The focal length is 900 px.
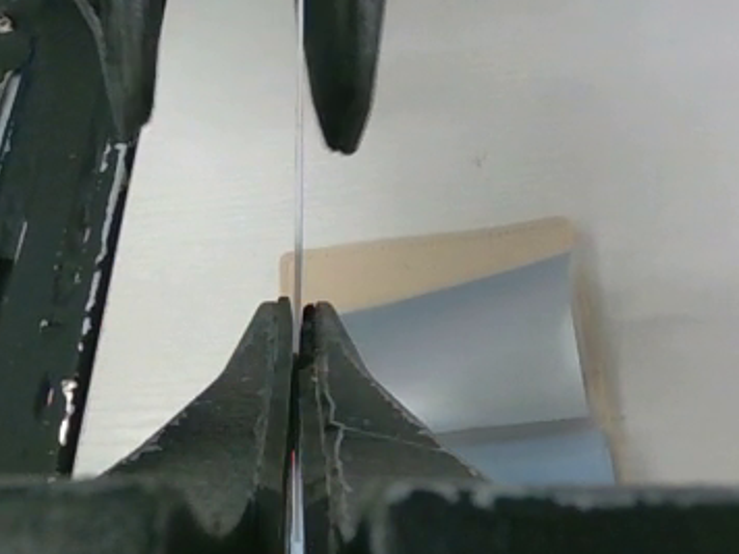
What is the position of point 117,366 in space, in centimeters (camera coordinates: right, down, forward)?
(-9.3, 3.3, 32.7)

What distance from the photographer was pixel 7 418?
324 millimetres

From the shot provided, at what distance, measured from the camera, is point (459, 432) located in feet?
0.937

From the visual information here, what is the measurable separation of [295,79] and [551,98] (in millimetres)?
106

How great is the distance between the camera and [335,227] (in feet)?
1.112

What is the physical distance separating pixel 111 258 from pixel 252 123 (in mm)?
80

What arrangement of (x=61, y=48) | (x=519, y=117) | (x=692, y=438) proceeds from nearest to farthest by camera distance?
(x=692, y=438)
(x=519, y=117)
(x=61, y=48)

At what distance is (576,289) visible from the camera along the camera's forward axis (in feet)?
1.011

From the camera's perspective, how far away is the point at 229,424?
93 mm

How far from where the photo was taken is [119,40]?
0.432ft

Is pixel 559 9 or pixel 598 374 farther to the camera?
pixel 559 9

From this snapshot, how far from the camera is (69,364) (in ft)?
1.083

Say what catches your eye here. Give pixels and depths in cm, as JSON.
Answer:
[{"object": "open card holder", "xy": [470, 330], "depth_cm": 28.5}]

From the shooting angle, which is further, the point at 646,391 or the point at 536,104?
the point at 536,104

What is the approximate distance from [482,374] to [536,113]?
11.3 cm

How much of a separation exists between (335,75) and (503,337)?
0.162 m

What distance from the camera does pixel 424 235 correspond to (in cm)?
32.8

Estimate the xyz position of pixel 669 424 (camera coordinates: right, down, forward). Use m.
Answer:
(0.091, 0.044, 0.284)
